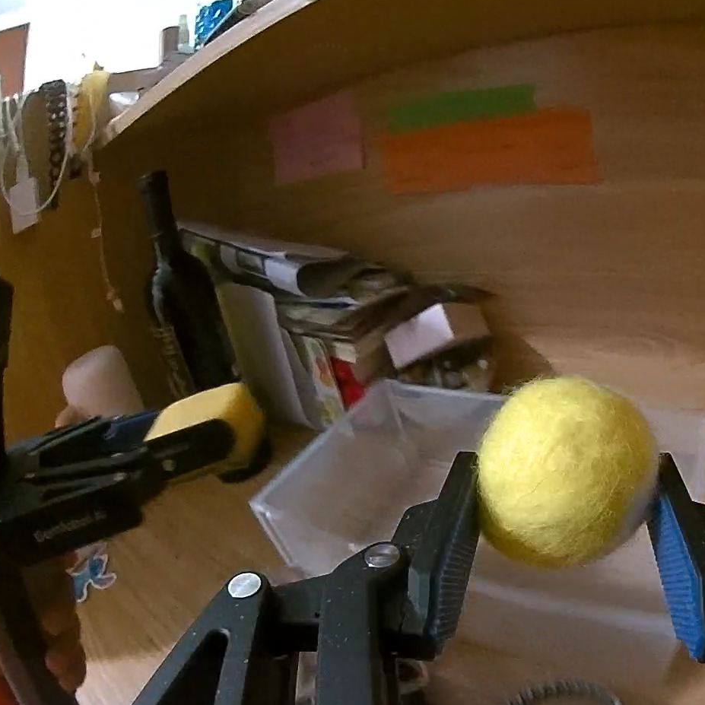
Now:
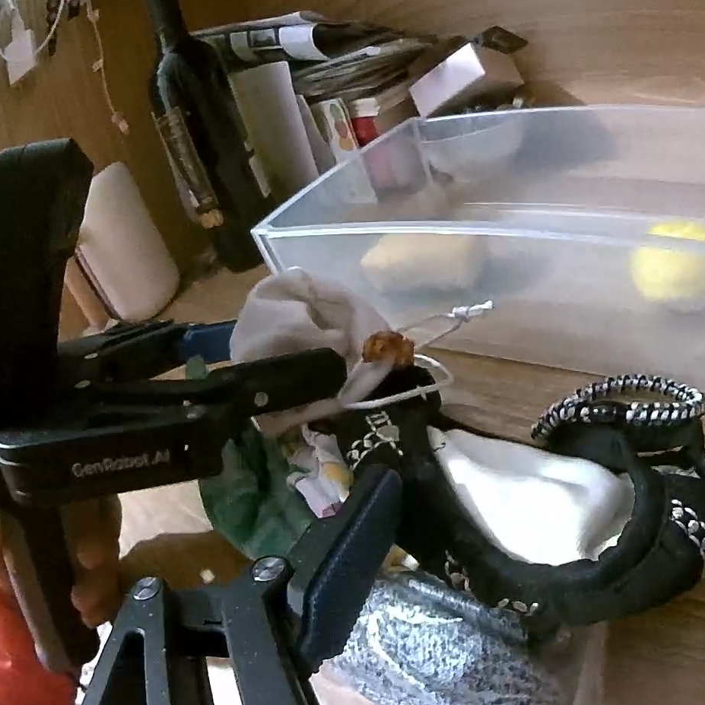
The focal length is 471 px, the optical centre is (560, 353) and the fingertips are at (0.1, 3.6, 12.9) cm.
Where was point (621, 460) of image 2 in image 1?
out of view
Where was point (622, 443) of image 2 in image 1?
out of view
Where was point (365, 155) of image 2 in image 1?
[346, 425]
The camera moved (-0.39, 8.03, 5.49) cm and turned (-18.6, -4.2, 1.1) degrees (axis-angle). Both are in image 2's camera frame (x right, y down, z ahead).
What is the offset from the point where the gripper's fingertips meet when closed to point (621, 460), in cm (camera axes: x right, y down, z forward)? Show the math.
Same point in image 1: out of view, so can't triangulate
Depth ≈ 13.4 cm
Right of the camera = (x - centre x) · depth / focal length = (621 - 560) · 13.4 / 471 = 1.7 cm
Down from the camera = (y - centre y) · depth / focal length = (460 - 353) · 13.4 / 471 = 3.0 cm
From the fingertips = (right, down, depth) - fingertips = (1.7, 3.0, 13.4) - (0.1, 3.6, 12.9) = (1.6, -0.6, 0.5) cm
If I closed now, would that point be between the fingertips? maybe
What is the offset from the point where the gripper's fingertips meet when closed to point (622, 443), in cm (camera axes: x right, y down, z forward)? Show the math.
Same point in image 1: out of view, so can't triangulate
Depth ≈ 13.9 cm
Right of the camera = (x - centre x) · depth / focal length = (622 - 560) · 13.9 / 471 = 1.8 cm
Down from the camera = (y - centre y) · depth / focal length = (443 - 353) · 13.9 / 471 = 2.7 cm
From the fingertips = (right, down, depth) - fingertips = (1.8, 2.7, 13.9) - (0.1, 3.6, 12.9) = (1.7, -0.9, 1.0) cm
If I closed now, would that point be between the fingertips? maybe
